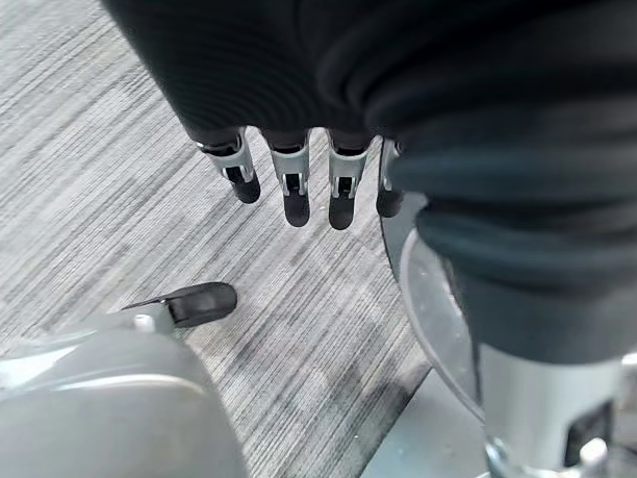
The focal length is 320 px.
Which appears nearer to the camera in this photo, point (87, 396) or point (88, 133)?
point (87, 396)

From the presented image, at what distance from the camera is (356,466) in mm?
527

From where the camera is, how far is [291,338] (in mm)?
542

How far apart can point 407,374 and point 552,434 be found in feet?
1.841

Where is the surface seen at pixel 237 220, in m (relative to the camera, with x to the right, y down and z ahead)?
(-0.138, -0.031, 0.557)

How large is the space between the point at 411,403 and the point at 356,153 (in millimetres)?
527

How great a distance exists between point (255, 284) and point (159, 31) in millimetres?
499

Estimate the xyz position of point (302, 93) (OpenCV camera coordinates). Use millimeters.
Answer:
(-4, -33, 76)

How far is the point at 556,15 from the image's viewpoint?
0.136ft

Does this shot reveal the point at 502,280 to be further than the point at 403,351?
No

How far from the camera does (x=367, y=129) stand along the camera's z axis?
79 millimetres

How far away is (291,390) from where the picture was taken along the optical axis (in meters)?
0.528

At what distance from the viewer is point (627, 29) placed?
1.54 inches

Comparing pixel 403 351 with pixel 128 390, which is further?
pixel 403 351

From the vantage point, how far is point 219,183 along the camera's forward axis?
22.04 inches

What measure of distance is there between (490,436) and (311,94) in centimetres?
9.8

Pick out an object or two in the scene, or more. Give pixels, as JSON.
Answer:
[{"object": "striped floor", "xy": [110, 201]}]

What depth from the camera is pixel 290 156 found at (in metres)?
0.140
